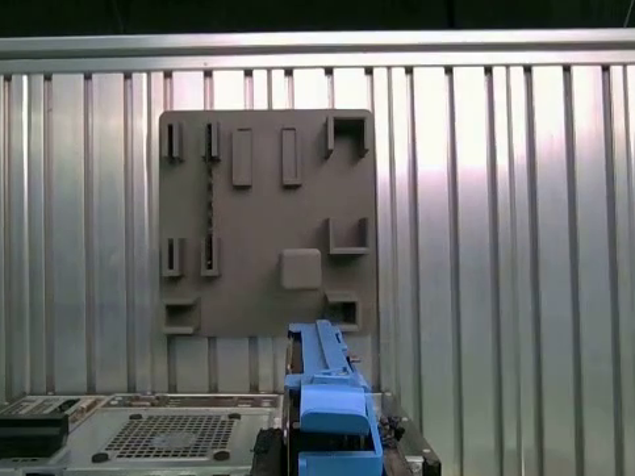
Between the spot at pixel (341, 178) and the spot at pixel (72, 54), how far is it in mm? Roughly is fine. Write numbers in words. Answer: two hundred ninety-one millimetres
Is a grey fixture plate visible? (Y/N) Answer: Y
